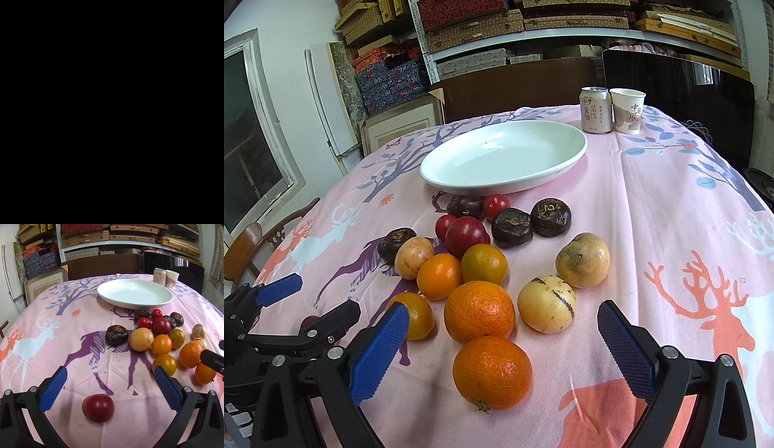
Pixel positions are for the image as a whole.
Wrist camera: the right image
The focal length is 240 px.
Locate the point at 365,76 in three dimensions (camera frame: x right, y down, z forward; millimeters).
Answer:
(-933, -1045, 1209)

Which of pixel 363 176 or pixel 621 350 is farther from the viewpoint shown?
pixel 363 176

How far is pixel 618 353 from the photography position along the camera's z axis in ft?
0.26

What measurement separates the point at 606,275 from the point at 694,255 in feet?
0.30

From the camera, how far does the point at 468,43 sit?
0.98 meters

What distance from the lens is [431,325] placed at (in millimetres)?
159

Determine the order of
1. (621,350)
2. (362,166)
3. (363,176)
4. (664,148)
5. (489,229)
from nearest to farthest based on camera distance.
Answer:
(621,350), (489,229), (664,148), (363,176), (362,166)

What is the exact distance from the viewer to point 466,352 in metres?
0.11

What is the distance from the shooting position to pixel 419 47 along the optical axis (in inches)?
44.80

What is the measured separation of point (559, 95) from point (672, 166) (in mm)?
982

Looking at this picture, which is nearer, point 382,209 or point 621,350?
point 621,350

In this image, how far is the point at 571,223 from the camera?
23.3 centimetres

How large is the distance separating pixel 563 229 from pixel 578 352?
4.63 inches

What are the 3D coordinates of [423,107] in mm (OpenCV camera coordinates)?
(-429, -674, 1188)

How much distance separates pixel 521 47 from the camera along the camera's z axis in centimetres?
106.3

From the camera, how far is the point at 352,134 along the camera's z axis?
1.33m

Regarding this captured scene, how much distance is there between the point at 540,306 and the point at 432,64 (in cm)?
142.5
